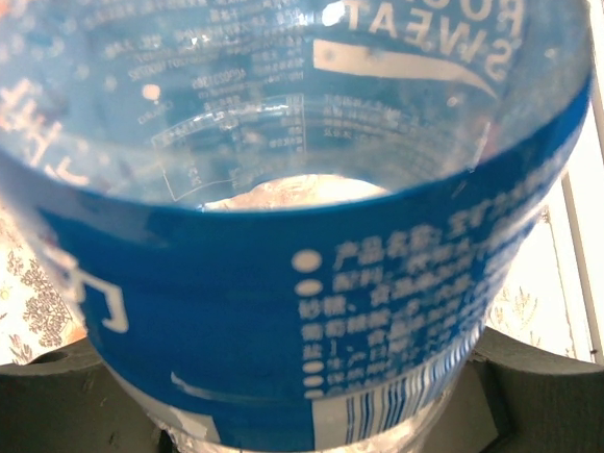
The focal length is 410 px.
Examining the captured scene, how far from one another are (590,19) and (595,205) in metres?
0.129

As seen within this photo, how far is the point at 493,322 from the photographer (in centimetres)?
29.6

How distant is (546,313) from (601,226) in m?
0.073

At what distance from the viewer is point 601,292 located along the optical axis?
28.8 cm

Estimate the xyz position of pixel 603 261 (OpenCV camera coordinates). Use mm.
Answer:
(214, 25, 287)

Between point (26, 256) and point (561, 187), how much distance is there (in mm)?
433

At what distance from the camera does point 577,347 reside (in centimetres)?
29.1

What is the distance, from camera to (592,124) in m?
0.285

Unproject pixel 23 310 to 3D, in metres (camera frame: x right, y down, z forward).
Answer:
(-0.245, 0.074, 0.352)

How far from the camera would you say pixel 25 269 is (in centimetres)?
35.1

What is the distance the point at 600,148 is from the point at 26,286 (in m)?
0.468

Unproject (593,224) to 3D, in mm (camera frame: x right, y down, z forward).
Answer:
(206, -1, 287)

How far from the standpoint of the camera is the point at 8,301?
13.93 inches

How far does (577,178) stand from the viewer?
0.288 m

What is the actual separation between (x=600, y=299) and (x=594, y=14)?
19.9 centimetres

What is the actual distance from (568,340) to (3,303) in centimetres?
46.1

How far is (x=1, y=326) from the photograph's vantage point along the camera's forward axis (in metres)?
0.356

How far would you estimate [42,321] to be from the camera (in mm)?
350
